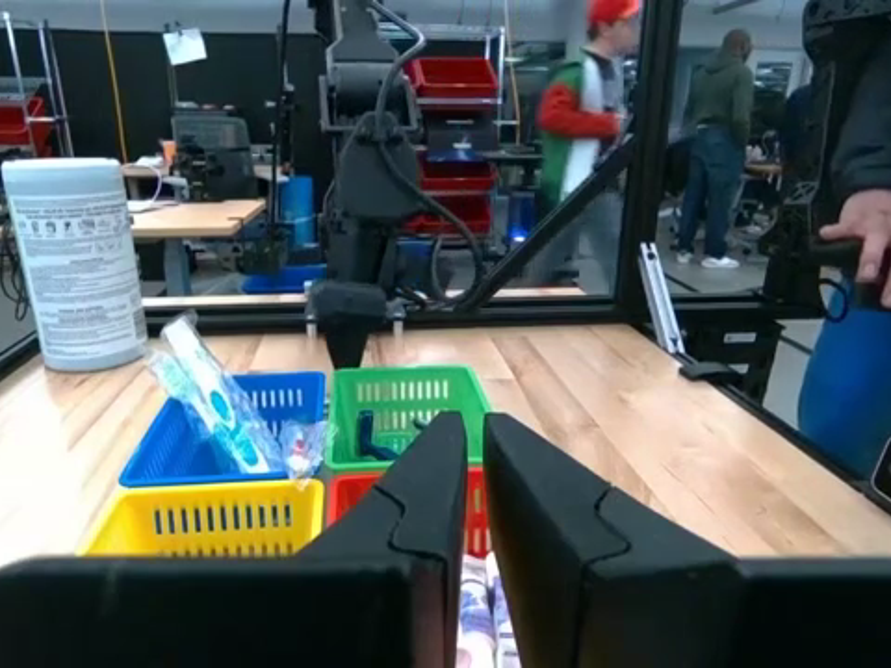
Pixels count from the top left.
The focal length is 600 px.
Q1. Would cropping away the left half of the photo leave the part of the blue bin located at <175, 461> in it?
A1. No

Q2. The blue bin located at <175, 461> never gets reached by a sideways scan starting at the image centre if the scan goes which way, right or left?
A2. Right

